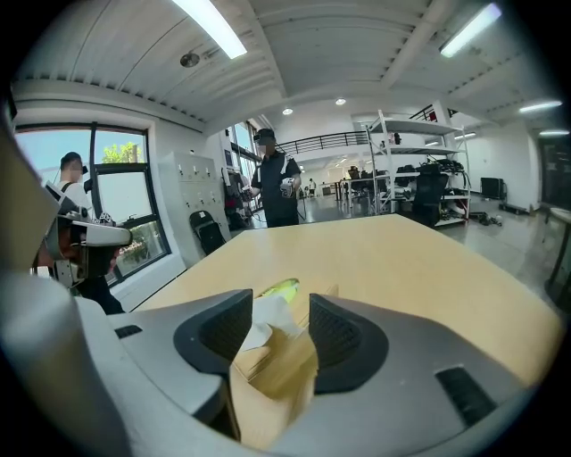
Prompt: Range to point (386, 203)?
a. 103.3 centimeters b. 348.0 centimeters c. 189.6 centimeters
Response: c

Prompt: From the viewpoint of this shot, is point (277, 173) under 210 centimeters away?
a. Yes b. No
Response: a

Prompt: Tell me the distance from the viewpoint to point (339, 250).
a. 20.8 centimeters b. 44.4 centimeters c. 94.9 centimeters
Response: b

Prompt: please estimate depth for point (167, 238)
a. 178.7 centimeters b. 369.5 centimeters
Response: a

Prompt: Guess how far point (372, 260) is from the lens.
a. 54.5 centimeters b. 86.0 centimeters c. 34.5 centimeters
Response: c

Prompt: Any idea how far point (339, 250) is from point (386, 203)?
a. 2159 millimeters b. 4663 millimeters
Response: a

